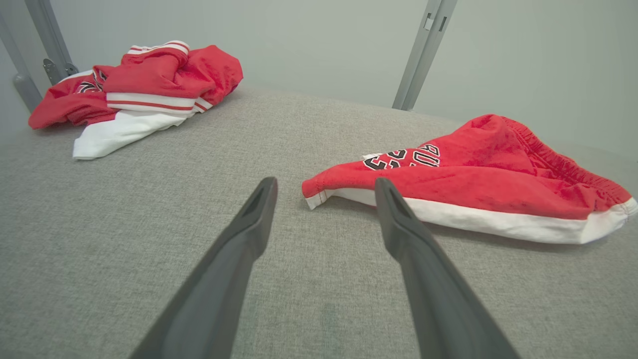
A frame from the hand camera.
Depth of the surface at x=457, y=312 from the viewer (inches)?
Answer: About 2.2 inches.
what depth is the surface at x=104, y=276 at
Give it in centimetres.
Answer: Around 14.8 centimetres.
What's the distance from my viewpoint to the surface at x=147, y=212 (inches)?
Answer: 7.2 inches from the camera.
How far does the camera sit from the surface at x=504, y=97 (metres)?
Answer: That's 0.726 metres.
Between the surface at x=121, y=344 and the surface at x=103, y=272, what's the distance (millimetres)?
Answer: Roughly 48 millimetres in a straight line.
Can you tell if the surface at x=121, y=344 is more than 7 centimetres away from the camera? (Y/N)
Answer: Y.
